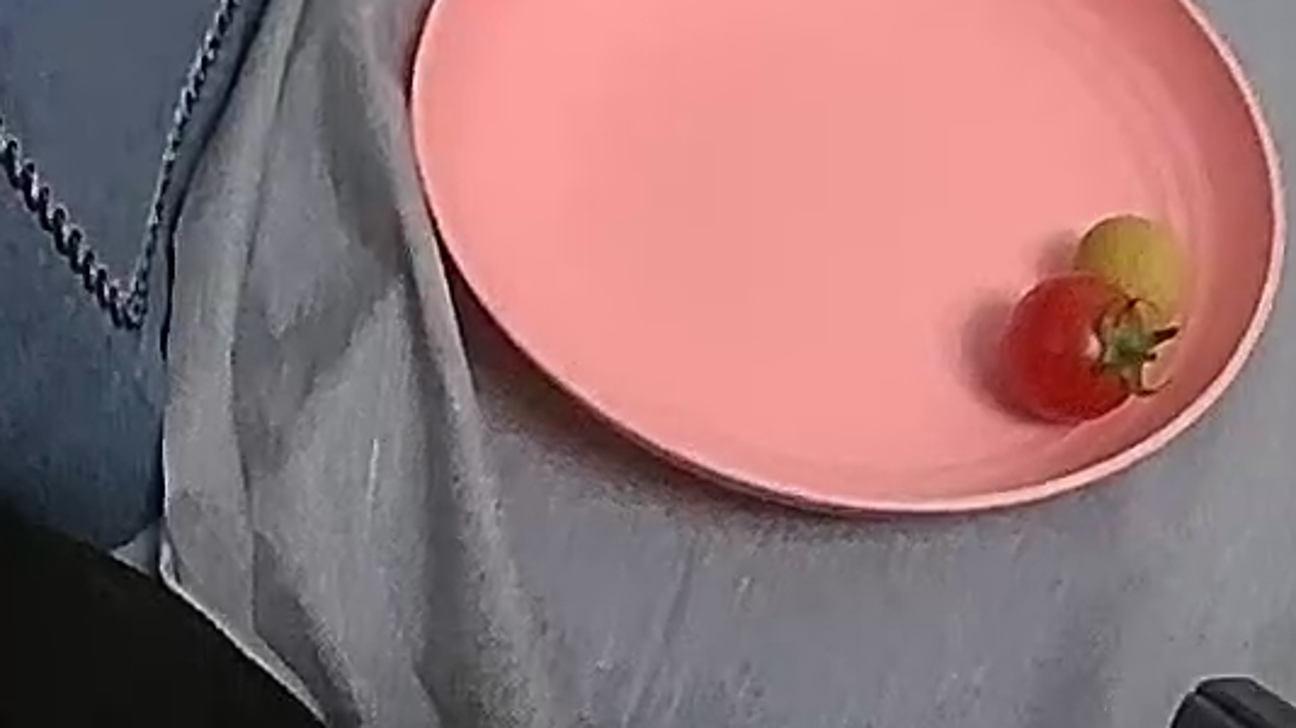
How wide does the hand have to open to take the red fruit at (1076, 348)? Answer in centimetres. 3.5 cm
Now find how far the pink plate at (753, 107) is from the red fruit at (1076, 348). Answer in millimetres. 100 mm
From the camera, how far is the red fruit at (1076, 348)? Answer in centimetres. 37.3 cm
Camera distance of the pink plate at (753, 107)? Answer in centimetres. 42.7 cm
